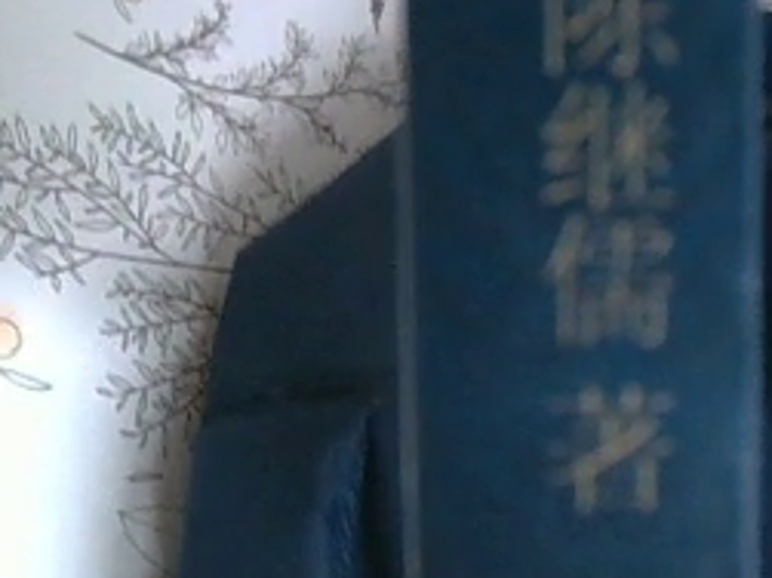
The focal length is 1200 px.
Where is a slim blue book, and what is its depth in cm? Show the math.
Pixel: (579, 173)
Endpoints: (404, 310), (758, 310)
Size in pixels = 758 - 404 = 354 px
Actual size ≈ 1.4 cm
Distance from the camera = focal length · actual size / size in pixels = 1200 · 1.4 / 354 = 4.7 cm
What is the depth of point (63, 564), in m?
0.24
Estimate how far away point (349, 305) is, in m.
0.26
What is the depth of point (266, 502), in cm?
23.4
